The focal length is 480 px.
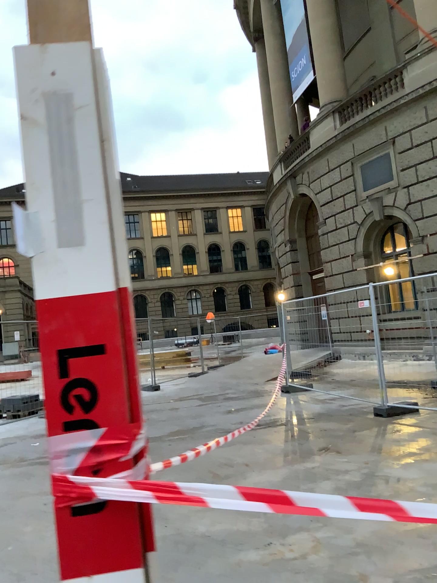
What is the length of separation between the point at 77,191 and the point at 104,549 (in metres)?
0.65

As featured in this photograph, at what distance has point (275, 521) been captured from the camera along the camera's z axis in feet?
11.8

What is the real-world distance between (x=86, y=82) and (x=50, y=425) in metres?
0.66

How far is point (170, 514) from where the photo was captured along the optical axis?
12.9 feet

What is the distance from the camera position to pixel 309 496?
405 cm

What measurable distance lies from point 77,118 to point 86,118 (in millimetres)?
17

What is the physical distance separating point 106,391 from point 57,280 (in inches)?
9.0

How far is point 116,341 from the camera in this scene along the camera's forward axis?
0.90 meters

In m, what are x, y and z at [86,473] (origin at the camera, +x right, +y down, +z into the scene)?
(-0.24, 0.34, 0.88)

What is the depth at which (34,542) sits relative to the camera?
11.4 ft

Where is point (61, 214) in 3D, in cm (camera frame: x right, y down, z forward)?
(-28, -13, 88)

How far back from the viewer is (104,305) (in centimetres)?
90

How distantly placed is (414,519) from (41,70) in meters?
3.69

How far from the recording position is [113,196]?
93 cm

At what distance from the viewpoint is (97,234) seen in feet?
2.94

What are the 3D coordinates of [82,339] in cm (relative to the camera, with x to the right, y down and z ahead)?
(-25, 10, 90)

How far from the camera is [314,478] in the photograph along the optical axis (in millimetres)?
4473
